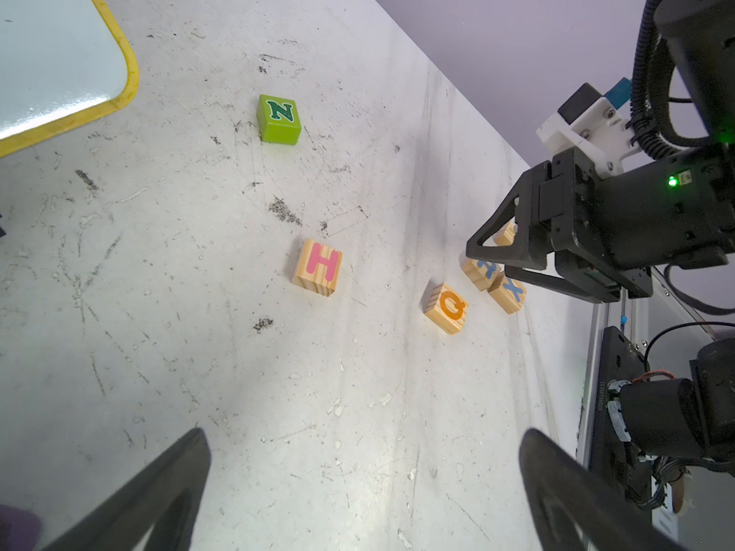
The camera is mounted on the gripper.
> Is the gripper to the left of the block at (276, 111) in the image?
No.
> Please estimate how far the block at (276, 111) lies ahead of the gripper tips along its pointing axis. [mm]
212
